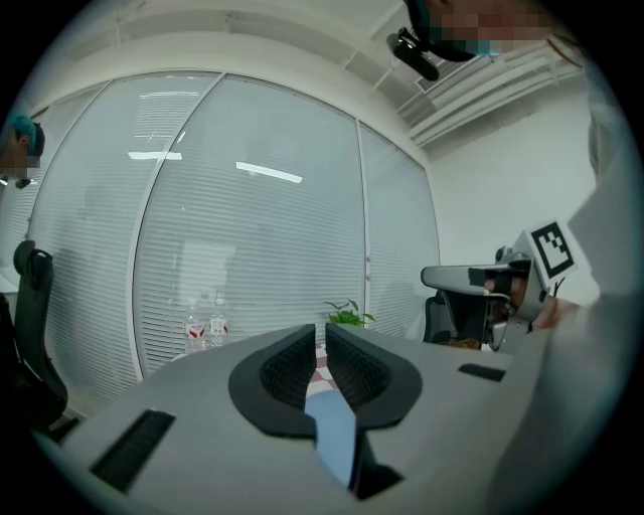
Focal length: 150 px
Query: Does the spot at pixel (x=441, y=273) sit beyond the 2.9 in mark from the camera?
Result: yes
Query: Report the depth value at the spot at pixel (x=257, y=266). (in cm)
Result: Estimated at 59.6 cm.
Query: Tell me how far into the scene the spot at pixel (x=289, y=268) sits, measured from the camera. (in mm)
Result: About 657 mm.
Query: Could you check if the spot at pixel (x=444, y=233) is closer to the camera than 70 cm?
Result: no
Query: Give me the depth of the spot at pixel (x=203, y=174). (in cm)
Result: It's 51.1 cm away.
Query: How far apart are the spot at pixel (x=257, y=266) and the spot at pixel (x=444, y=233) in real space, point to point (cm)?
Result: Looks like 180.7 cm.
